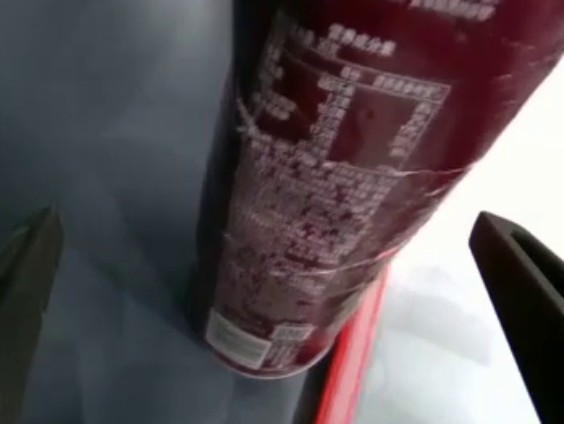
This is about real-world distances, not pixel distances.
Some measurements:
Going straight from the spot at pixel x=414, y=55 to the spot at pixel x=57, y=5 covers 30.9 cm.
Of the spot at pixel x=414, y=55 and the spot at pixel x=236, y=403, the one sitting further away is the spot at pixel x=236, y=403.
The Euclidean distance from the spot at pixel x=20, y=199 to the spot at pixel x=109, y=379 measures 10.2 cm.
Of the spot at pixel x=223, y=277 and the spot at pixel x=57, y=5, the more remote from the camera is the spot at pixel x=57, y=5.
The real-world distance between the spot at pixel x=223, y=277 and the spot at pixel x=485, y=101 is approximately 9.3 cm.
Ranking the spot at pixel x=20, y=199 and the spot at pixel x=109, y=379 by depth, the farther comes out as the spot at pixel x=20, y=199.
